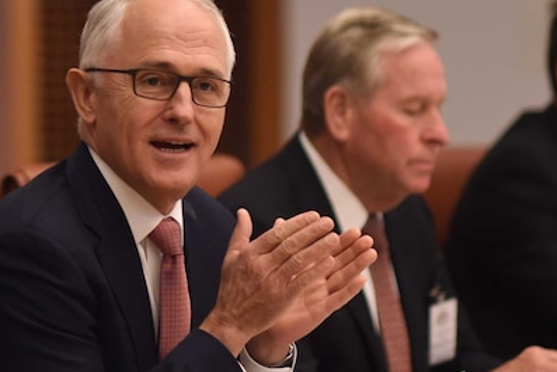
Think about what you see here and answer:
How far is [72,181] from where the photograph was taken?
4177mm

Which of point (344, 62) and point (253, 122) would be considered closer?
point (344, 62)

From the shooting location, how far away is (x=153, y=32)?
4206mm

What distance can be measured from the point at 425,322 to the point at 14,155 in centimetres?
915

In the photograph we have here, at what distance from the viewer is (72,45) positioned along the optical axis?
544 inches

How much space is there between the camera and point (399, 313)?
545 centimetres

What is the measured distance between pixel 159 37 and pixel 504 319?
230 cm

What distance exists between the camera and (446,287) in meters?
5.71

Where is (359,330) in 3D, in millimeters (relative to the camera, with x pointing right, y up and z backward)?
(147, -261, -5239)

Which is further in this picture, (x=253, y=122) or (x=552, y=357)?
(x=253, y=122)

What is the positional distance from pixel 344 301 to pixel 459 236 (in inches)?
96.5

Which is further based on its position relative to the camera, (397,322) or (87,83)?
(397,322)

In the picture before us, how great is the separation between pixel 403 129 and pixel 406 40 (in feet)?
0.71

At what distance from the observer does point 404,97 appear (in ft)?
18.3

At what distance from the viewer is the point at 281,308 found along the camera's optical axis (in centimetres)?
391

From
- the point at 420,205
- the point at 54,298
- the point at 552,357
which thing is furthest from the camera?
the point at 420,205

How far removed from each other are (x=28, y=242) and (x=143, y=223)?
280 mm

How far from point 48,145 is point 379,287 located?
339 inches

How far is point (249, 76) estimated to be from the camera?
12.8 metres

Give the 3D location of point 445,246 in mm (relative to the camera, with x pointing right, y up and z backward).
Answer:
(379, -137, -6577)

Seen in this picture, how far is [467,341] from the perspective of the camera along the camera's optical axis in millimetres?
5769

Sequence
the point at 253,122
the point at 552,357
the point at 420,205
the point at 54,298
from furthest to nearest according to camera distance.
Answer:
1. the point at 253,122
2. the point at 420,205
3. the point at 552,357
4. the point at 54,298

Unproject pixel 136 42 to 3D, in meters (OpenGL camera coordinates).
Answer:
(-0.21, 0.21, -4.22)
